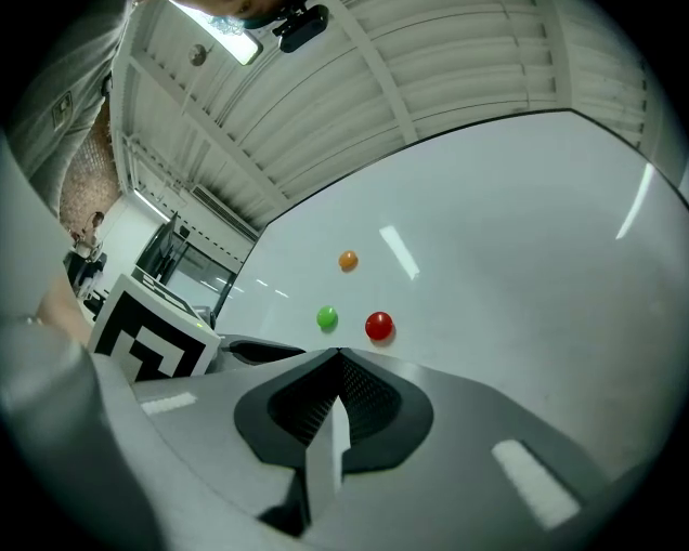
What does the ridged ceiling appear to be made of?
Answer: Painted corrugated metal
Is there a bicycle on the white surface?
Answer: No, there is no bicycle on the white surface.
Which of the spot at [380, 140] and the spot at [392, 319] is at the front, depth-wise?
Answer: the spot at [392, 319]
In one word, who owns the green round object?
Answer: Unknown
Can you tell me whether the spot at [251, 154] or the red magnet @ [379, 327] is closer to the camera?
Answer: the red magnet @ [379, 327]
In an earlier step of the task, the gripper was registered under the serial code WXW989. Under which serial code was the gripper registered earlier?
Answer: The gripper was registered under the serial code WXW989.
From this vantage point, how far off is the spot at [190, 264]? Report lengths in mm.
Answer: 3219 millimetres
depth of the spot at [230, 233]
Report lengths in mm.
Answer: 2375 millimetres
